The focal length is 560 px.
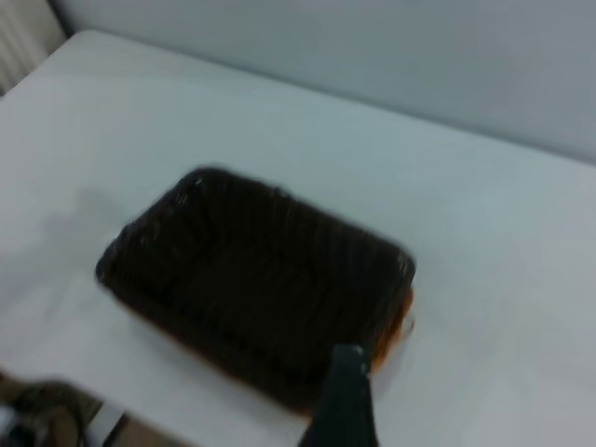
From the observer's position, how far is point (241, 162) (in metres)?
0.780

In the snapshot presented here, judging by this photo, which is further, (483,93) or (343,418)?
(483,93)

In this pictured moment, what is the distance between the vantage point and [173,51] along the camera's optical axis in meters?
0.929

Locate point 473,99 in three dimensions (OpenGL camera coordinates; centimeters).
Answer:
(23.7, 17.1, -75.1)

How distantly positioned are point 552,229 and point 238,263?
1.221 ft

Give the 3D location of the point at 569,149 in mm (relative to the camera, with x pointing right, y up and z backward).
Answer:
(364, 104, -754)

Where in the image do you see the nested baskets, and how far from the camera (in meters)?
[252,290], 0.642 meters

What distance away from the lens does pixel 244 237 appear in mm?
677

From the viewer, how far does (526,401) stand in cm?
56.8

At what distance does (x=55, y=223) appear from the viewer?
748mm

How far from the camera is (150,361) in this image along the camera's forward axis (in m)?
0.626

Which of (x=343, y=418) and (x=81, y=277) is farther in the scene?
(x=81, y=277)

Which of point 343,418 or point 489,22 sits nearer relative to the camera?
point 343,418

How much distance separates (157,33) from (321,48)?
29.4 centimetres

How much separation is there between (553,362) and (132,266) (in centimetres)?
44.7

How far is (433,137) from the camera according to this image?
2.545ft

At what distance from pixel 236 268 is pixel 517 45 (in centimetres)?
41.5

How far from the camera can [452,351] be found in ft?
1.973
